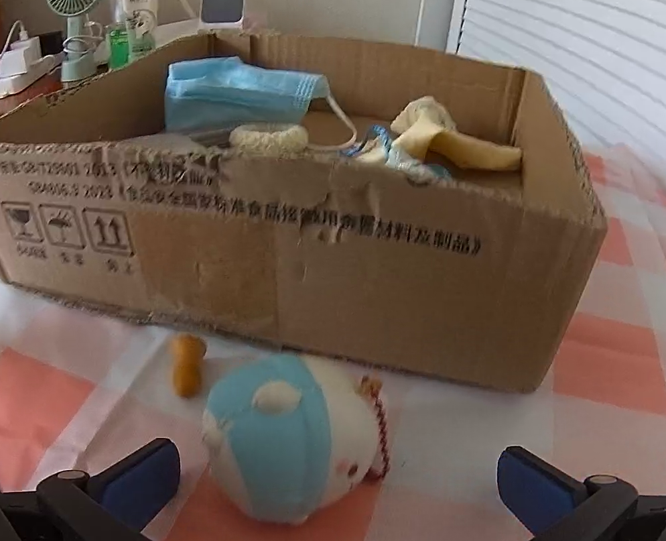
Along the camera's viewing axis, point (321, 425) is 117 millimeters out.
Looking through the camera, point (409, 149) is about 253 millimeters away.
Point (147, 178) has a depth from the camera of 154 millimeters.
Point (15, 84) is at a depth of 653 millimeters.
